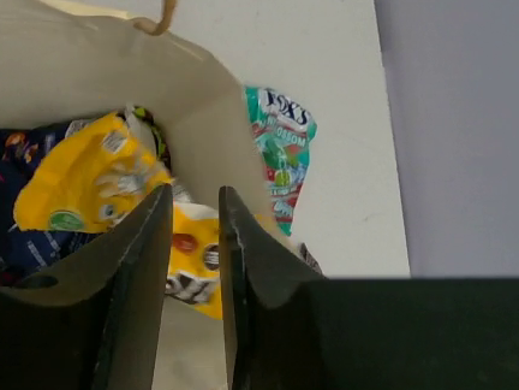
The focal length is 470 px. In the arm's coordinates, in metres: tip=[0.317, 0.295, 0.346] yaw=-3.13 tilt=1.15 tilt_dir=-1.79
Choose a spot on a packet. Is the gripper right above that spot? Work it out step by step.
Packet: at (284, 125)
Where the gripper would land: (41, 224)
Offset right in the image ~ 0.248 m
Offset up in the image ~ 0.116 m
Image right, in the arm's axes = (cos(yaw), sin(yaw)) = (cos(-3.13), sin(-3.13)) = (-1.000, -0.012)
Image up, in the arm's axes = (-sin(yaw), cos(yaw)) = (0.012, -1.000)
Move = offset right * image right + offset up * image up = 0.248 * (-1.000, -0.012) + 0.116 * (0.012, -1.000) = (-0.247, -0.119) m
Target = tip + move = (0.317, 0.295) + (-0.247, -0.119) = (0.070, 0.176) m
Distance to move = sqrt((-0.247)**2 + (-0.119)**2) = 0.274 m
Lined up (within 0.02 m)? 0.274 >= 0.02, so no
